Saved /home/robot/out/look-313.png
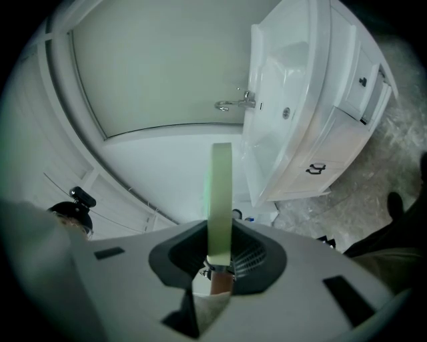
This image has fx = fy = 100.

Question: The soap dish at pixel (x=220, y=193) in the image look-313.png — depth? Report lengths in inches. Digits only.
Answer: 3.8

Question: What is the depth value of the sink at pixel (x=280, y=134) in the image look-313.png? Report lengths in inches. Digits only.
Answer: 21.1

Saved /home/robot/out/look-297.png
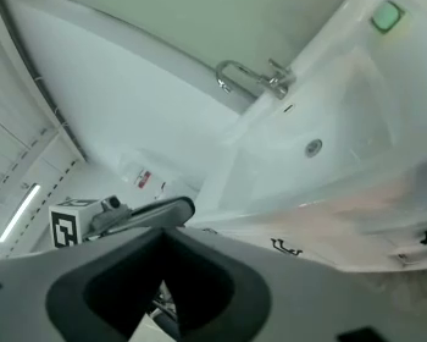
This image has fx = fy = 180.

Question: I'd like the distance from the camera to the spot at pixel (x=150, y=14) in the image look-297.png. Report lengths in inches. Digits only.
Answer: 25.6

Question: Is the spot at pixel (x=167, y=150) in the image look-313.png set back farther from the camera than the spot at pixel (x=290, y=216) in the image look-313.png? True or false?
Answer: False

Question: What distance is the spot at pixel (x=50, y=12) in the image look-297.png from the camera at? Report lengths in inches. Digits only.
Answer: 22.0

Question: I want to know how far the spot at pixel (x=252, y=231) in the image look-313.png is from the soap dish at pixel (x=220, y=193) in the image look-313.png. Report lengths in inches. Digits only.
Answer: 1.8

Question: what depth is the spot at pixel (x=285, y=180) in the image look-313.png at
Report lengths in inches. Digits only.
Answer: 17.9

